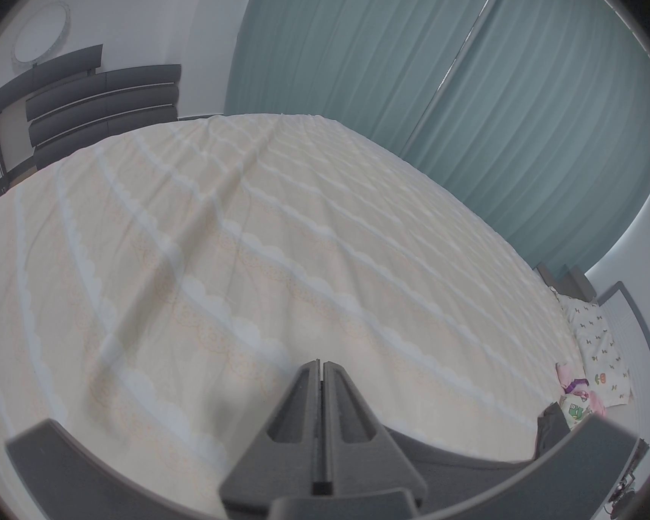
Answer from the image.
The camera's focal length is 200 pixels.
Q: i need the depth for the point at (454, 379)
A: Around 6.7 in
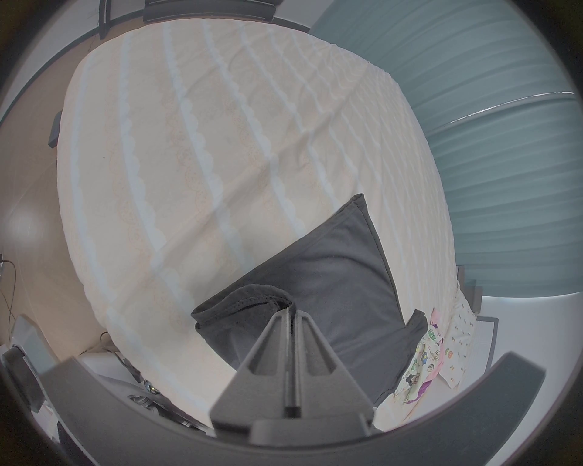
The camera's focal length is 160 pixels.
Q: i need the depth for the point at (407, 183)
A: Around 15.5 in
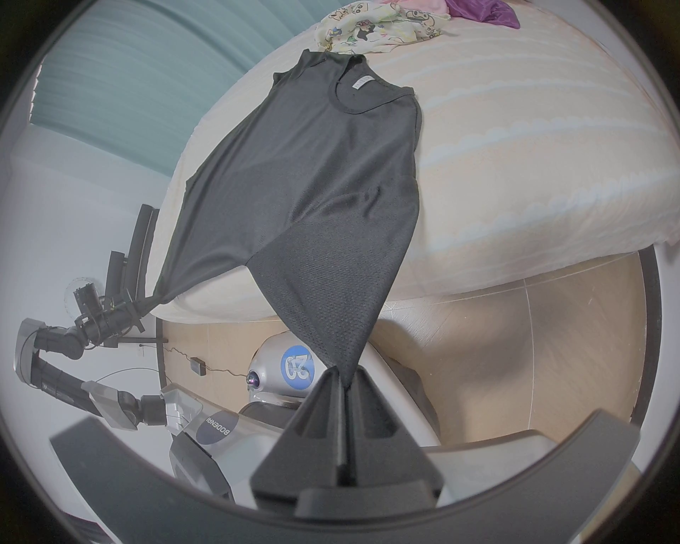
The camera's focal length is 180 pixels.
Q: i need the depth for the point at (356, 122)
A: Around 6.9 in
